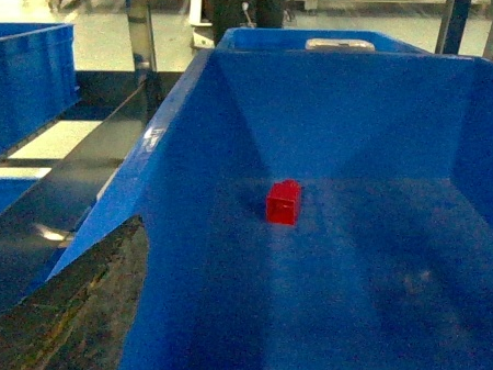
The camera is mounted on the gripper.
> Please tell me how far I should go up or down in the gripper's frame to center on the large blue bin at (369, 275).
10.1 in down
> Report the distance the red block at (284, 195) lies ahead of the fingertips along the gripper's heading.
12.0 in
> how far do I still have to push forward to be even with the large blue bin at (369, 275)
8.5 in
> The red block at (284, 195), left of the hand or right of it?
left
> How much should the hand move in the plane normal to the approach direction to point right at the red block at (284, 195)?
0.7 in left, 9.1 in down
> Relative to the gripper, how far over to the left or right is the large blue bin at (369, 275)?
2.6 in right
